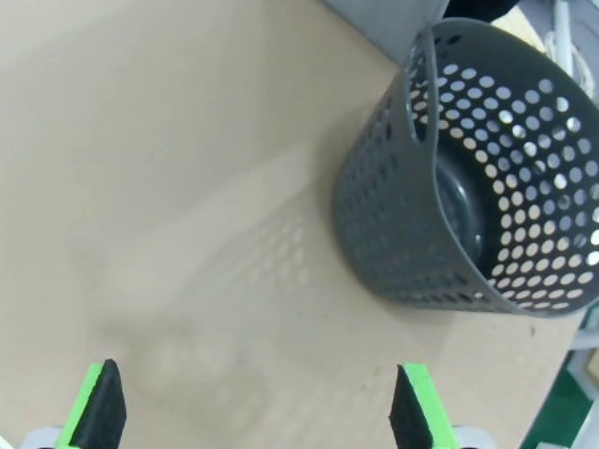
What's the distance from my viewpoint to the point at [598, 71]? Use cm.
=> ~225.7 cm
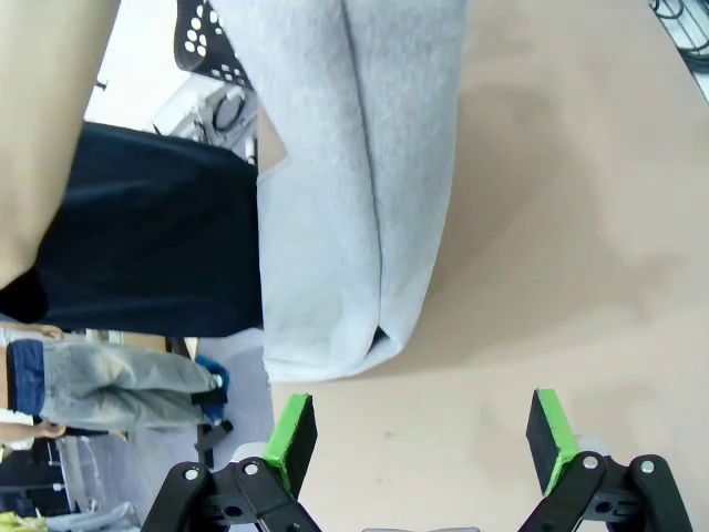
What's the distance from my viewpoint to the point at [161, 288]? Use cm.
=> ~49.7 cm
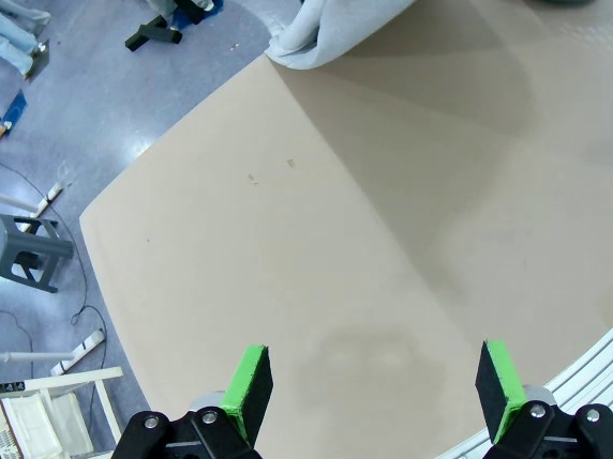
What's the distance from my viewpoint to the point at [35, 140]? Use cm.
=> ~213.0 cm
